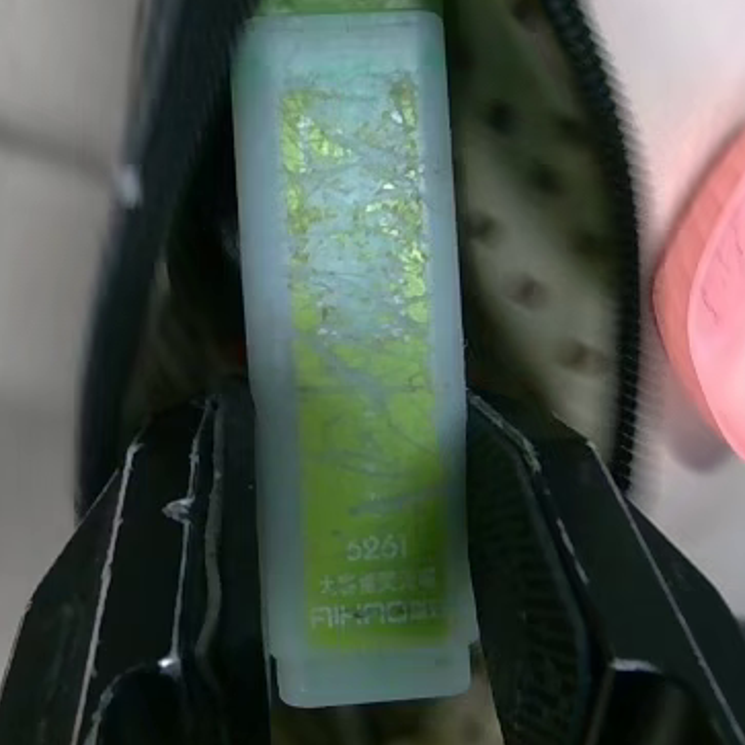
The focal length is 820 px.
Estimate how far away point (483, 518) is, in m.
0.08
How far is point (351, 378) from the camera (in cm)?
8.7
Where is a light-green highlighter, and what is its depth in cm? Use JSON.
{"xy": [358, 351], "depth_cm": 8.7}
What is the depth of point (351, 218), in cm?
8.7
